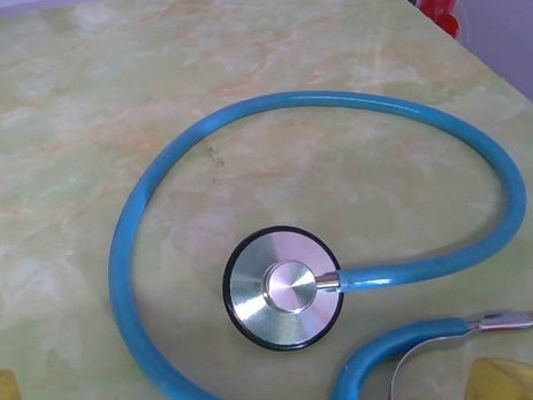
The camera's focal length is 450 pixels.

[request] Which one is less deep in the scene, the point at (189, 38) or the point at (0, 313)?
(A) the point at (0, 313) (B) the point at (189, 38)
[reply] A
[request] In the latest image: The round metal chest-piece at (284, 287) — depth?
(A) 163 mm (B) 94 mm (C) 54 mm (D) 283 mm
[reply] A
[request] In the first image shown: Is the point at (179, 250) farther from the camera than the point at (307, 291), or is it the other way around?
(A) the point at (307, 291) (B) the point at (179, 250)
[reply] B
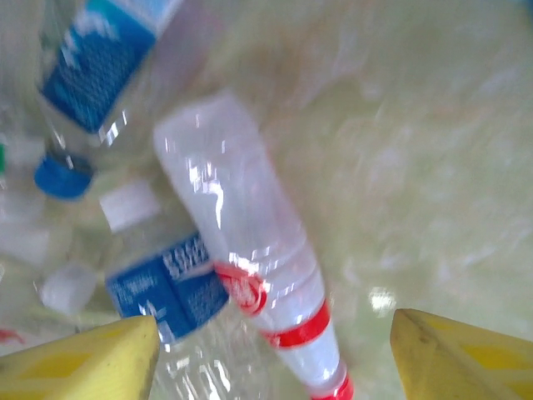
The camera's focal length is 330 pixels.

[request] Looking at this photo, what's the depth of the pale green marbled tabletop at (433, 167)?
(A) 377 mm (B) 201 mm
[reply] B
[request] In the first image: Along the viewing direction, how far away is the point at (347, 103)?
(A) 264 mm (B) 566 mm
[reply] A
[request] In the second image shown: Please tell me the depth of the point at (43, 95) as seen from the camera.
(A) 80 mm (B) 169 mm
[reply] B
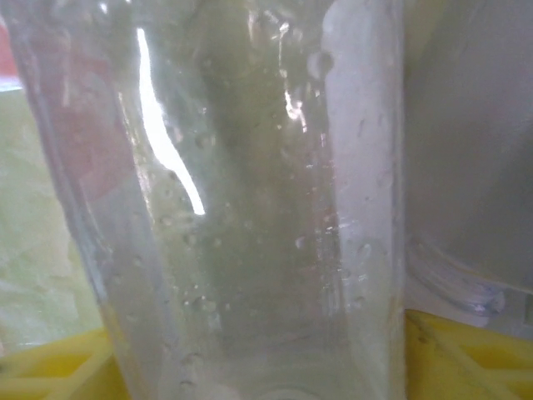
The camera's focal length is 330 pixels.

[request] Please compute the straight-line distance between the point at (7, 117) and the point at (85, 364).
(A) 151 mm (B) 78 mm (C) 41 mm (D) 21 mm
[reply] B
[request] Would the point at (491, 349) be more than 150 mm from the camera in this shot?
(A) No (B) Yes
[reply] A
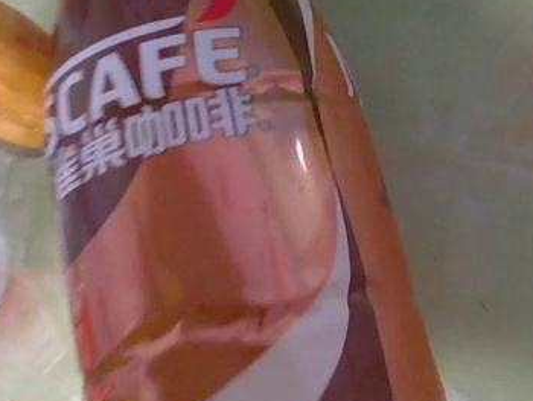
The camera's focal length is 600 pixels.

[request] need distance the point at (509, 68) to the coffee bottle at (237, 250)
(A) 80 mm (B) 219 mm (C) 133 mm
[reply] A
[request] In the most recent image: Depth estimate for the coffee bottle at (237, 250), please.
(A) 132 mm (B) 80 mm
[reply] B
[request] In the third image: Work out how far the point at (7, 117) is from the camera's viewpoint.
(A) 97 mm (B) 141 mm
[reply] A
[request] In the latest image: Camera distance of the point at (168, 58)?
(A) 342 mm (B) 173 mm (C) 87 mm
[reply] C
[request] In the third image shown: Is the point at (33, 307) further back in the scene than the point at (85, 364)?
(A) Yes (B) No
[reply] A
